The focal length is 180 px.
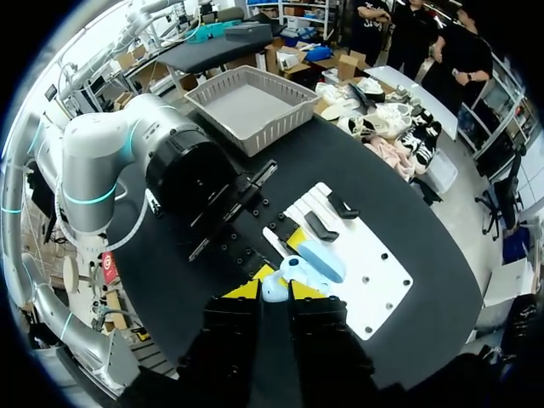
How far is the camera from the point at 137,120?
171 mm

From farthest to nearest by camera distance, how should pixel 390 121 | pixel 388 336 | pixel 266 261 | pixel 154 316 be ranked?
pixel 390 121, pixel 154 316, pixel 388 336, pixel 266 261

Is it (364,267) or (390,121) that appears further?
(390,121)

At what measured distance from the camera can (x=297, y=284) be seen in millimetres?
117

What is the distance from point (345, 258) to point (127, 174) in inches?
25.50

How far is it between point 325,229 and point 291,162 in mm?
175

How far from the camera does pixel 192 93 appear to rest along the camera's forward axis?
1.423ft

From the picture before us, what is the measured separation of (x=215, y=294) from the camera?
0.982ft

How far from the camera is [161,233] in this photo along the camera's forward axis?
13.64 inches

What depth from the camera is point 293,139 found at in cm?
41.5

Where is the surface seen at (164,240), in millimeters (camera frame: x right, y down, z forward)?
(-247, 59, 341)

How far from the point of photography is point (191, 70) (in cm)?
73.7

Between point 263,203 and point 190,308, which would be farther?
point 190,308

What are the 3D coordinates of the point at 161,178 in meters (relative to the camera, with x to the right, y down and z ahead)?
(-0.080, -0.025, 0.105)

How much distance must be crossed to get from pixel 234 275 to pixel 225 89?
586 millimetres

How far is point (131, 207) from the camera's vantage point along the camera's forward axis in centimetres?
37.7

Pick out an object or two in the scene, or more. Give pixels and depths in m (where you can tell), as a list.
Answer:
- case (316, 259): 0.135 m
- earbud (274, 291)

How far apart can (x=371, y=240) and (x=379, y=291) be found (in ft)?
0.334
